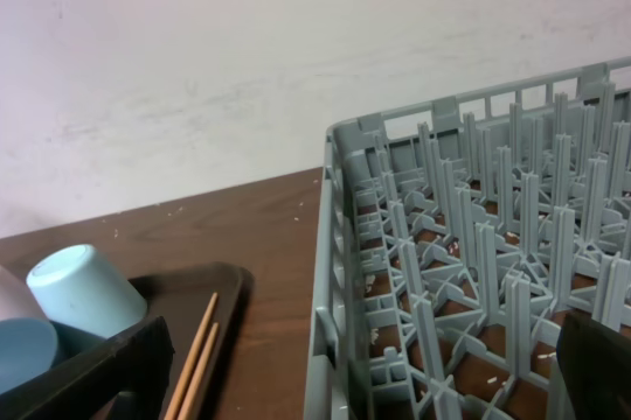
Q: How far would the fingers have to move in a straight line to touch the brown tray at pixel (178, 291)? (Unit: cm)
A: Estimated at 37.5 cm.
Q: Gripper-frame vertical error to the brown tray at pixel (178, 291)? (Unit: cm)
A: The gripper's vertical error to the brown tray at pixel (178, 291), expressed in its own frame, is 17.8 cm down.
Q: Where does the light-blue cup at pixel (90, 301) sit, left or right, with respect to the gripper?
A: Hmm, left.
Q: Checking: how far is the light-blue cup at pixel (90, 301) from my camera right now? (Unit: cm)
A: Roughly 34.2 cm.
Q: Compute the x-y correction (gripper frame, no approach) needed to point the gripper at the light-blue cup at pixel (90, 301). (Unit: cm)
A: Move 25.2 cm to the left and 14.8 cm down.
